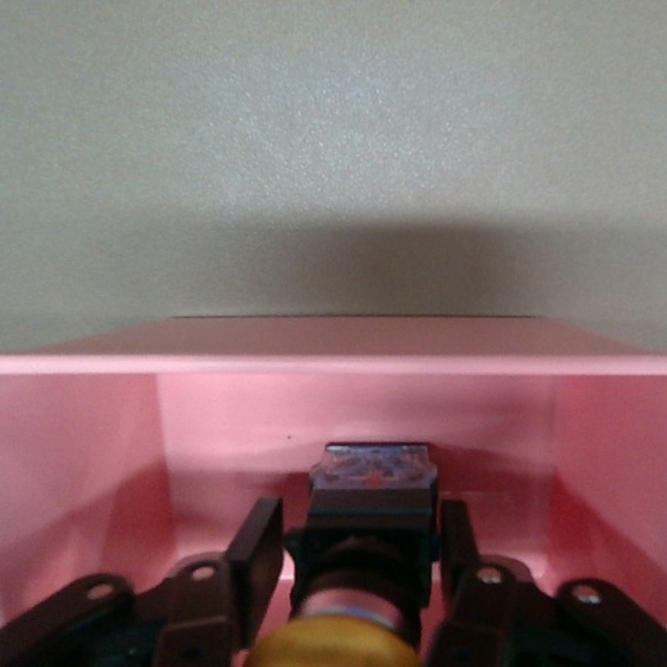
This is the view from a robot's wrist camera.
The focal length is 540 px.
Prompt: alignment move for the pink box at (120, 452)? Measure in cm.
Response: 6.7 to the left, then 2.9 up

